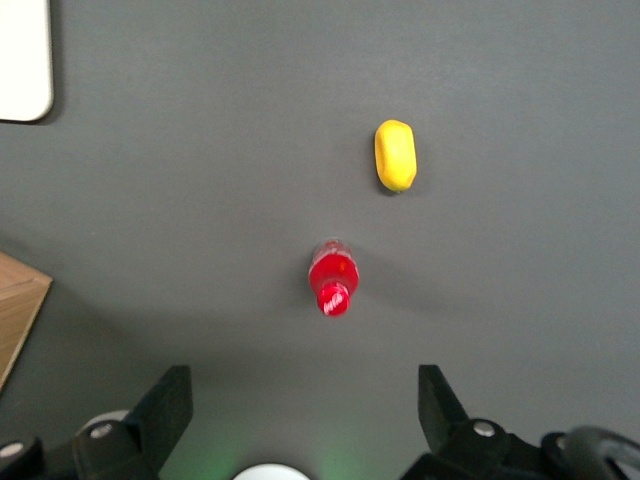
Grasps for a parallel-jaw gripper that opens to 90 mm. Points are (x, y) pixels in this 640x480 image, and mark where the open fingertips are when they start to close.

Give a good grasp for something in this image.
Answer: [[294, 287], [371, 282]]

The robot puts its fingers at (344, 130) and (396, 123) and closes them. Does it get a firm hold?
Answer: No

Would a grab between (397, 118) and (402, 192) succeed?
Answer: Yes

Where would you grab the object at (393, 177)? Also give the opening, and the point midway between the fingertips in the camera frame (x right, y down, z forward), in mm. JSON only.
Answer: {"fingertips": [[367, 160], [419, 152]], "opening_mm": 64, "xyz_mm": [84, -102, 470]}

